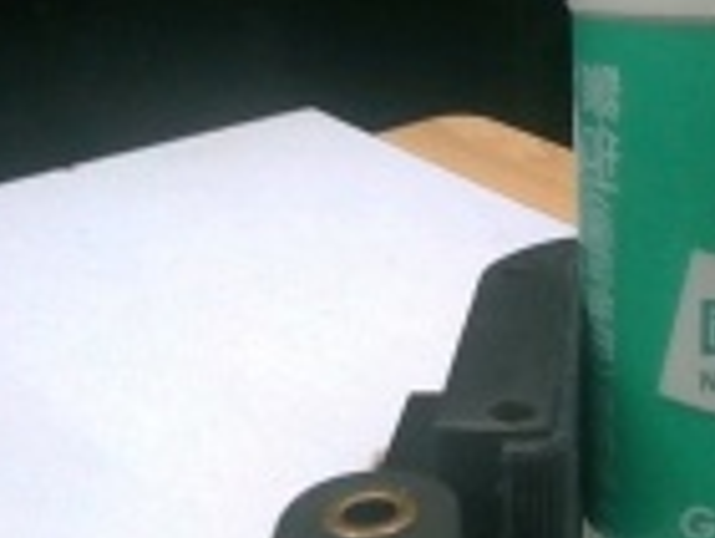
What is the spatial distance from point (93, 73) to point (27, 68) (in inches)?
2.54

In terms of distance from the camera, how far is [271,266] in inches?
16.72

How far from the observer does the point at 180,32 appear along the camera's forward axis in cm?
115.1

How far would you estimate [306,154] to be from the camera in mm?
524

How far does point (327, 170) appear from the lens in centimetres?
50.7

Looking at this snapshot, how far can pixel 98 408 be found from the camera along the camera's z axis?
0.35 m

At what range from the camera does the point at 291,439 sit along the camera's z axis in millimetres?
326

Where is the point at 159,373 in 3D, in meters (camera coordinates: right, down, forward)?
(-0.058, 0.032, 0.362)

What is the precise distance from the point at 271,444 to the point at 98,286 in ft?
0.39

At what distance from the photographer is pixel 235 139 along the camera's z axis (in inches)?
21.43

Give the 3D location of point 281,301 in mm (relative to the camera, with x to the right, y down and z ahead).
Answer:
(-24, 12, 400)

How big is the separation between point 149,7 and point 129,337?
795mm

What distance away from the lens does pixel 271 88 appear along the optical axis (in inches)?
48.95

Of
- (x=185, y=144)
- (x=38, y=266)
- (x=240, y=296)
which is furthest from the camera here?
(x=185, y=144)

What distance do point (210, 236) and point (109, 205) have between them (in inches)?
2.12

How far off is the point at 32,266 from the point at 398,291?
0.13 metres

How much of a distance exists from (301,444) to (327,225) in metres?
0.14

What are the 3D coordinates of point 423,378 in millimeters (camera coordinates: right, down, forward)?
(22, 34, 351)

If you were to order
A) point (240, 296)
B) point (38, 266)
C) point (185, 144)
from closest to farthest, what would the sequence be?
point (240, 296)
point (38, 266)
point (185, 144)

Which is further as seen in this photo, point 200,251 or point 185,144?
point 185,144

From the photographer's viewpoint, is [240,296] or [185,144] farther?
[185,144]

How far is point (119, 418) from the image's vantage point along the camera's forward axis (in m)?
0.34
